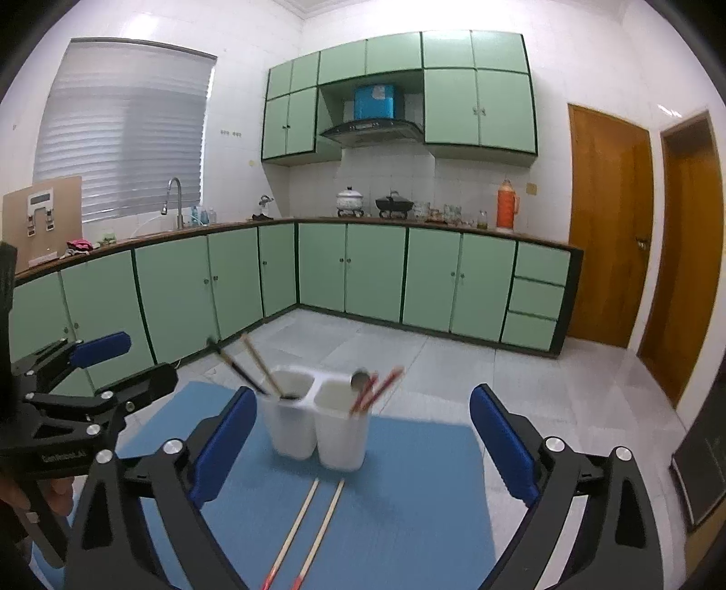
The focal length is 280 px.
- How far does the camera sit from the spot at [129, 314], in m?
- ~1.053 m
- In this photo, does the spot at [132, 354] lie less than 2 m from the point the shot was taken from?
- yes
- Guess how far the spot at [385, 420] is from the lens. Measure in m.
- ~0.463 m
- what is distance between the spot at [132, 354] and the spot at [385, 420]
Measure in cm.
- ~140.5 cm
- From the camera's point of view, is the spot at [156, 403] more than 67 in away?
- no
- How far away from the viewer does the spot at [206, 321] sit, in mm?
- ~1527 mm
